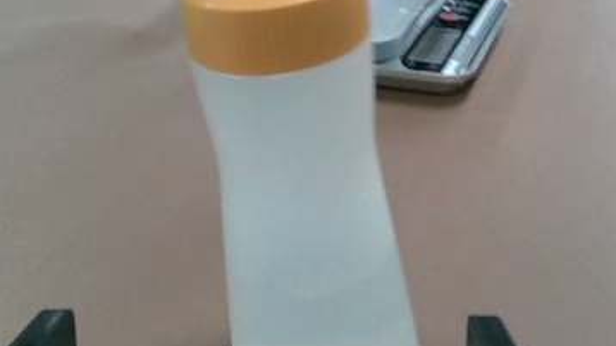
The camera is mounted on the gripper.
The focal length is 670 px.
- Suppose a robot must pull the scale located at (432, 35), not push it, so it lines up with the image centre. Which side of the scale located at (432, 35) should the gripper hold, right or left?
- left
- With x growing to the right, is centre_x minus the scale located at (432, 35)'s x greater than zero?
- no
